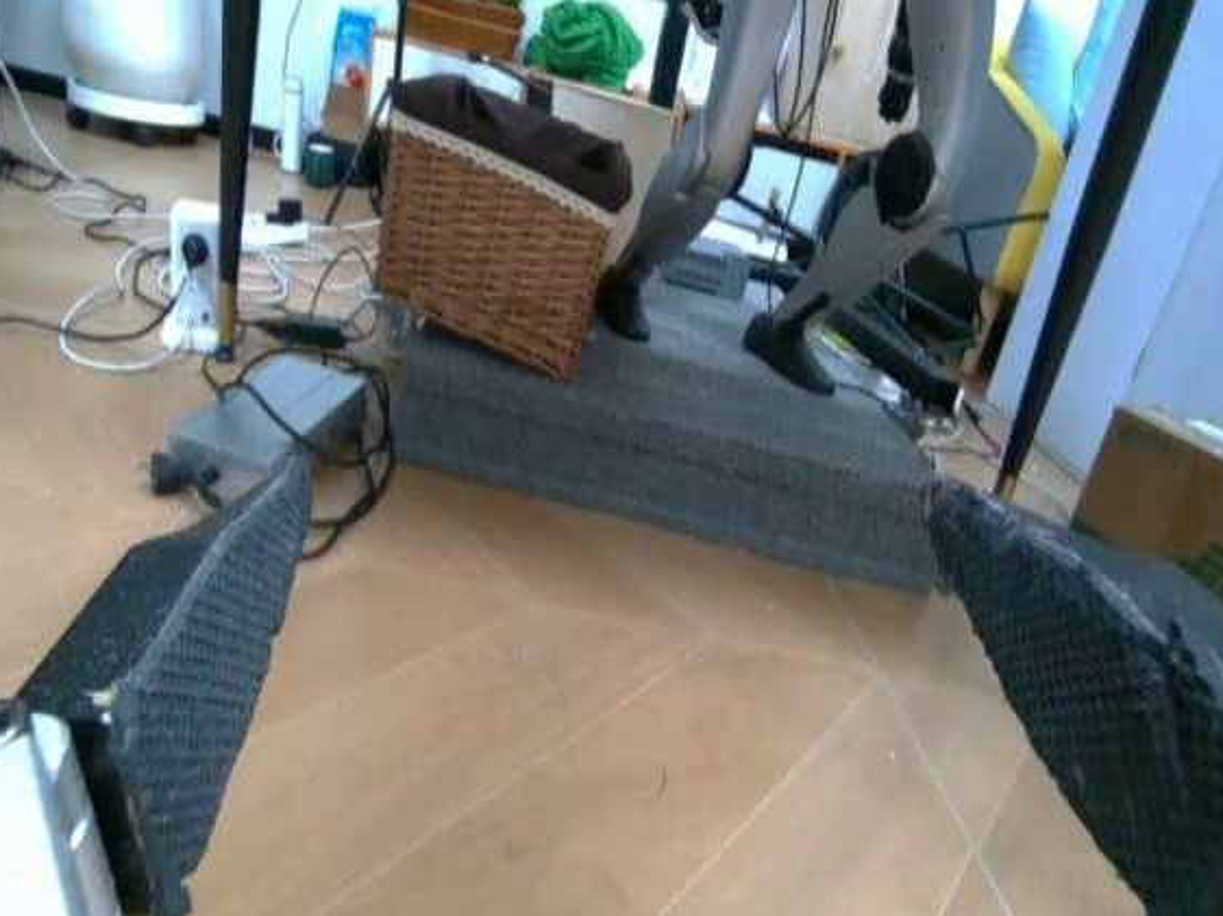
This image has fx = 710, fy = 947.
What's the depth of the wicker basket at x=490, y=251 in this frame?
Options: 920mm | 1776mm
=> 920mm
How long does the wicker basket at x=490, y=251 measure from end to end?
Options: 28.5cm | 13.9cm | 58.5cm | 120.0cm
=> 28.5cm
